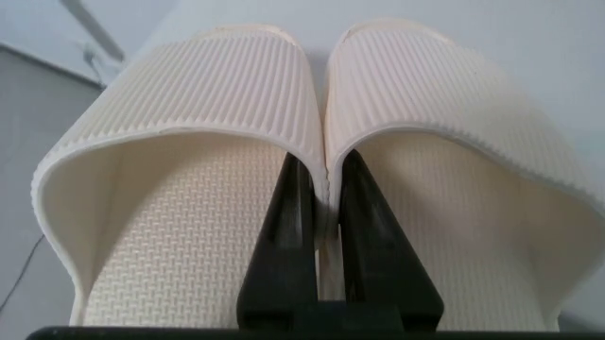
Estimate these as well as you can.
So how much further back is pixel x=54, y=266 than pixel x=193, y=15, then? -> 487 millimeters
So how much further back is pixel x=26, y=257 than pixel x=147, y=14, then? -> 443 millimeters
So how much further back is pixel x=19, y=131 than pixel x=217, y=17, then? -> 737 millimeters
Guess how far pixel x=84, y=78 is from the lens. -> 1296 millimeters
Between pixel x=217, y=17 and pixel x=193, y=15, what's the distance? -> 69 millimeters
